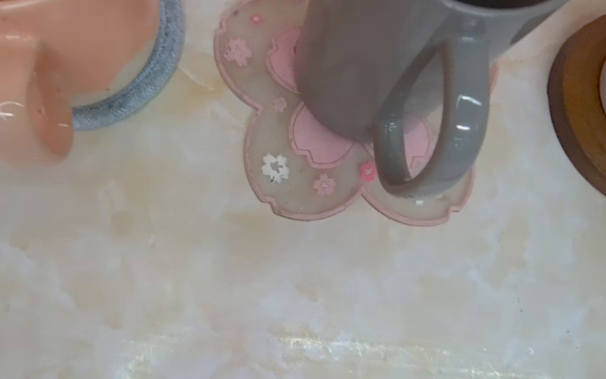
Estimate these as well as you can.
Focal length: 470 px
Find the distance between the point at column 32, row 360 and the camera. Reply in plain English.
Estimated at 19.8 cm.
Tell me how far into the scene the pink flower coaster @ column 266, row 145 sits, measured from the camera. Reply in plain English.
Approximately 23.9 cm.
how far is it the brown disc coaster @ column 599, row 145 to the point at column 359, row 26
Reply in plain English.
Roughly 16.8 cm in a straight line.
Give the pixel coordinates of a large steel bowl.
I'd need a view that shows the large steel bowl, and this one doesn't.
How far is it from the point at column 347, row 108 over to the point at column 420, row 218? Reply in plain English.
Approximately 7.0 cm.
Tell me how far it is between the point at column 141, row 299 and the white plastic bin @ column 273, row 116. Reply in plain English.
I'd need a view that shows the white plastic bin, and this one doesn't.
